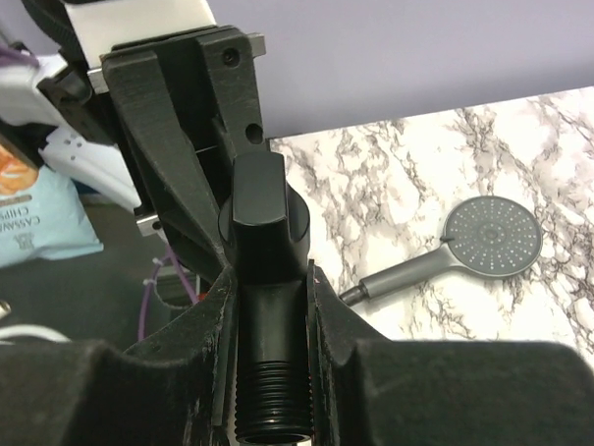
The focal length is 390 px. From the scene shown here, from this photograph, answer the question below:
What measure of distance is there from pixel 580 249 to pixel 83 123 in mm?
592

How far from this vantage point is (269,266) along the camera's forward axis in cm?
10.4

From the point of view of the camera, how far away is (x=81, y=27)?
0.158 metres

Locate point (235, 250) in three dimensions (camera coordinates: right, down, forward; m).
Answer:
(-0.016, 0.007, 0.097)

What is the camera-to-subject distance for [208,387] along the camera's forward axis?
77mm

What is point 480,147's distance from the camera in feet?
2.047

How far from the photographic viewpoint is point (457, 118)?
0.666 m

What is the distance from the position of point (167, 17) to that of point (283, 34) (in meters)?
0.450

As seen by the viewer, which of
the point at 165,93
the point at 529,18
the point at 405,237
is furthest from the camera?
the point at 529,18

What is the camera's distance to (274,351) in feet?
0.338

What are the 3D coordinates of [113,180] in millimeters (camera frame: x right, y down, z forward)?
(-215, -50, 447)

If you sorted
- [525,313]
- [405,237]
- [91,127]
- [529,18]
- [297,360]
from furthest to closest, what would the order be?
[529,18], [405,237], [525,313], [91,127], [297,360]

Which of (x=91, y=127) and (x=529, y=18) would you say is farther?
(x=529, y=18)

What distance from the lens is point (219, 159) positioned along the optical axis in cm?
19.6

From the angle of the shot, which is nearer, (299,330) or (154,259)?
(299,330)

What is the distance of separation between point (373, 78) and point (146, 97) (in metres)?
0.570

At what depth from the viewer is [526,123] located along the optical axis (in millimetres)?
640

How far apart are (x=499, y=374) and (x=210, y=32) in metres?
0.173

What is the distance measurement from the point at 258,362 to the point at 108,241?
590 millimetres

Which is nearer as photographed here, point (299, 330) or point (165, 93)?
point (299, 330)

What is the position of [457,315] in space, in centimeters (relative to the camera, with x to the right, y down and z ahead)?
(20.2, 11.7, 48.5)

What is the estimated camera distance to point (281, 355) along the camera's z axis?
102 mm

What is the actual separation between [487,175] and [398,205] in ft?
0.488
